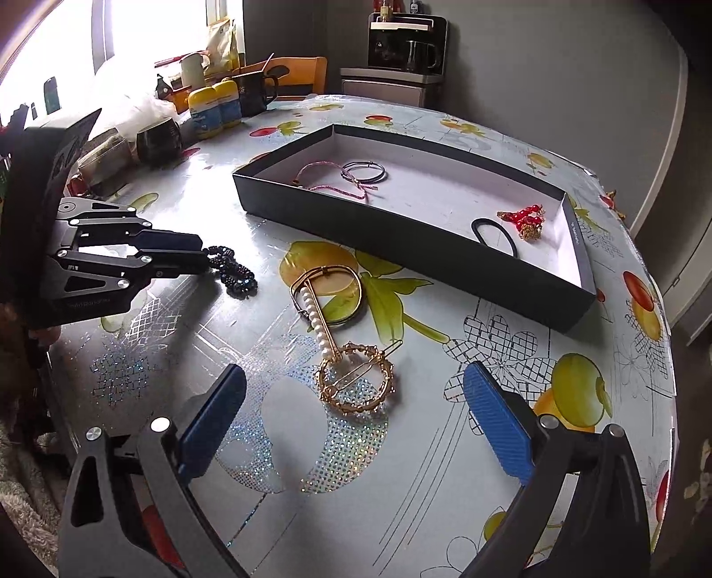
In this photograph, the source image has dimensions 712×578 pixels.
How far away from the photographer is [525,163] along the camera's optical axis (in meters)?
0.363

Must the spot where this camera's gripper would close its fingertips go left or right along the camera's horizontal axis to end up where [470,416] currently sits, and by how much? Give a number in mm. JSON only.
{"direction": "right", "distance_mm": 59}

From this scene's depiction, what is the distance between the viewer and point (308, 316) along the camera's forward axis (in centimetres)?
15.9

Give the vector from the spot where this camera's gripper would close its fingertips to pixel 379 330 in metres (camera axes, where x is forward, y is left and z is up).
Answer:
(0.027, -0.015, 0.014)

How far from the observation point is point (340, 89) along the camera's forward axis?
126.9 cm

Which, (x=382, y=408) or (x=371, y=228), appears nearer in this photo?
(x=382, y=408)

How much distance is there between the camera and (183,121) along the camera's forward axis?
0.400 m

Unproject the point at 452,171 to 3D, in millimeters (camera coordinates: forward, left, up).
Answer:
(273, -112, 135)

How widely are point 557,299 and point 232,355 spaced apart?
200mm

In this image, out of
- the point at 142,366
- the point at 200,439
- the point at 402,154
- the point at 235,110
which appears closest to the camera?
the point at 200,439

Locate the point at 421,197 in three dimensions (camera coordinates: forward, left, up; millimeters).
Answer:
(248, -66, 91)

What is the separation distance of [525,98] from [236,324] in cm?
148.5

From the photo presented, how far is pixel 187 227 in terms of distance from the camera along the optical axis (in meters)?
0.227

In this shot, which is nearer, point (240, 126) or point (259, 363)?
point (259, 363)

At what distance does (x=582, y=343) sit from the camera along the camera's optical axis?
14.5cm

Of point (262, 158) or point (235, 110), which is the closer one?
point (262, 158)

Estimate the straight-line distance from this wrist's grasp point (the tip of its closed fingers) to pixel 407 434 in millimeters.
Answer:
43

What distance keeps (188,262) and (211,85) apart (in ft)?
2.540

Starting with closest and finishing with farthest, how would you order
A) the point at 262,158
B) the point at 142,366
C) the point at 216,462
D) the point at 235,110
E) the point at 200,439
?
the point at 200,439, the point at 216,462, the point at 142,366, the point at 262,158, the point at 235,110

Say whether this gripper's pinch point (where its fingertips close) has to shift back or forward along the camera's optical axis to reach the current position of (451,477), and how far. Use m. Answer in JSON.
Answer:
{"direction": "back", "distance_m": 0.028}

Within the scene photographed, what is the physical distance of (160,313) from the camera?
16.0 cm

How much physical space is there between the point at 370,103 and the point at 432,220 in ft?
1.787

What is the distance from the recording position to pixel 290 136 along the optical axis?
392 millimetres

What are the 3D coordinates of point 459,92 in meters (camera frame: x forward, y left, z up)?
(1.030, -0.537, 1.004)

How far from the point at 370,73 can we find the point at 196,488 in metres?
1.321

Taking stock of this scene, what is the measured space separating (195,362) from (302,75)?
35.46 inches

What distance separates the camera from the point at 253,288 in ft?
0.579
